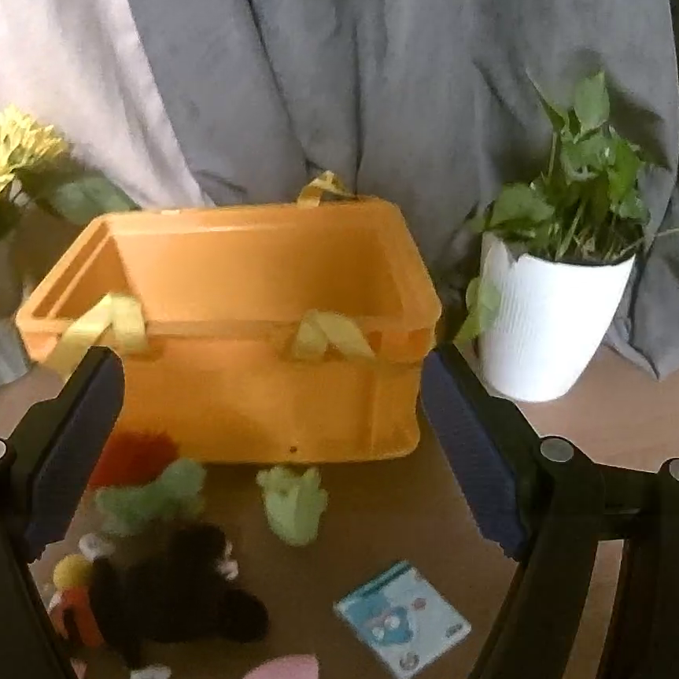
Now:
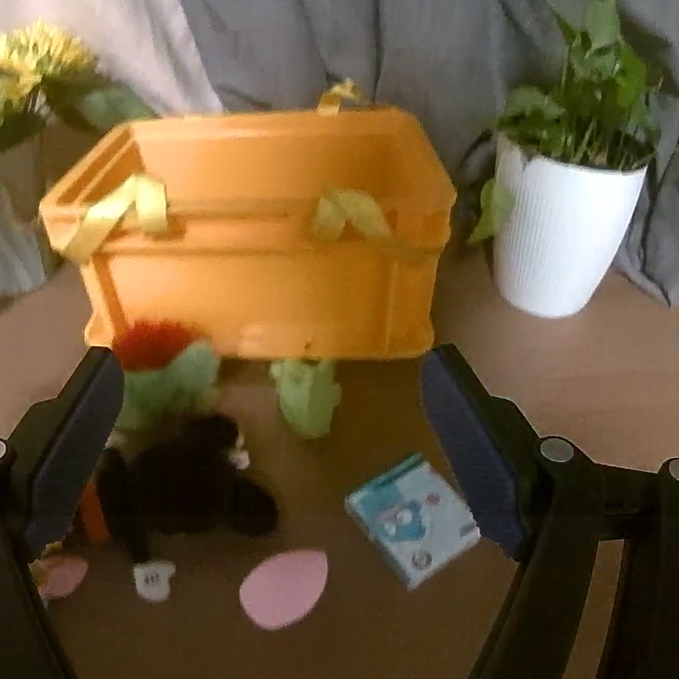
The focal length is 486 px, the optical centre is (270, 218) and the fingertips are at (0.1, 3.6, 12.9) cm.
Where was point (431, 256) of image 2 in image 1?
[415, 367]
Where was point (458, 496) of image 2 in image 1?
[444, 597]
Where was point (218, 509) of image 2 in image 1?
[210, 617]
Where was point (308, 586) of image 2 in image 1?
out of view
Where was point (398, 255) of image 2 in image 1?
[382, 370]
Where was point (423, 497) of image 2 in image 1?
[410, 603]
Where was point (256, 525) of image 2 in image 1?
[248, 631]
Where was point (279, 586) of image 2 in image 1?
out of view
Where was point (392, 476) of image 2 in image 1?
[379, 583]
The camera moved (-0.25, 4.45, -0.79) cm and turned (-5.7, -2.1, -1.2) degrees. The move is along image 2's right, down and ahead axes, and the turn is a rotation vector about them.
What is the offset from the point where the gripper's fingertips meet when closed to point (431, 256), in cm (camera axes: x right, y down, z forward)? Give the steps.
Same point in image 1: (415, 367)
Lens distortion: too large to triangulate
Estimated depth ~ 30.7 cm
Right of the camera ~ 10.6 cm
Down from the camera ~ 2.5 cm
From the fingertips = (right, down, depth) - fingertips = (10.6, 2.5, 30.7) - (0.1, 3.6, 12.9) = (10.5, -1.1, 17.8) cm
Between the fingers? no
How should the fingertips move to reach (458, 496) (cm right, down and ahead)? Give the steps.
Same point in image 1: (444, 597)
Lens distortion: too large to triangulate
Estimated depth ~ 23.1 cm
Right of the camera ~ 10.8 cm
Down from the camera ~ 15.9 cm
From the fingertips = (right, down, depth) - fingertips = (10.8, 15.9, 23.1) - (0.1, 3.6, 12.9) = (10.7, 12.3, 10.2) cm
Between the fingers? no
